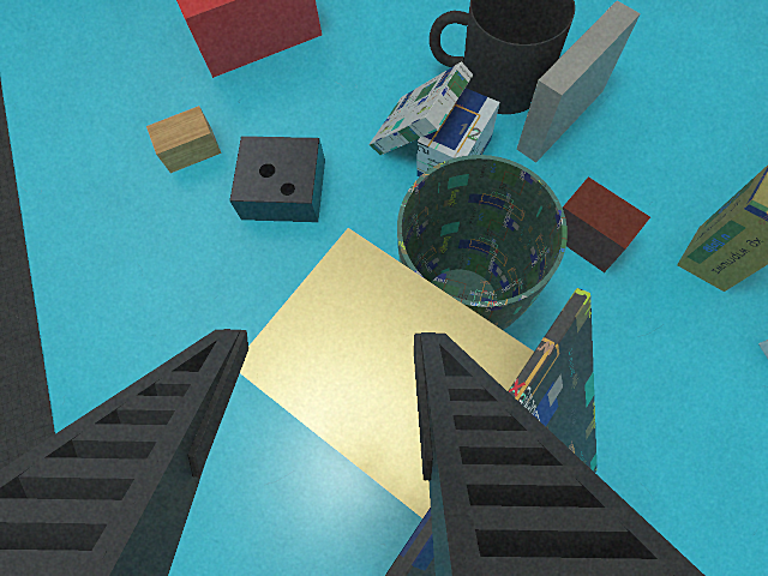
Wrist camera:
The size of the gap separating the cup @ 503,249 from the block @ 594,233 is 5.7 cm.
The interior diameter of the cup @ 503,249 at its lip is 9.1 cm.
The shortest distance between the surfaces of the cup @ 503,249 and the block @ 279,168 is 10.1 cm.
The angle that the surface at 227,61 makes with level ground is 90 deg.
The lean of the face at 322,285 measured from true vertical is 90 deg.
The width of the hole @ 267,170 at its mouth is 1.4 cm.
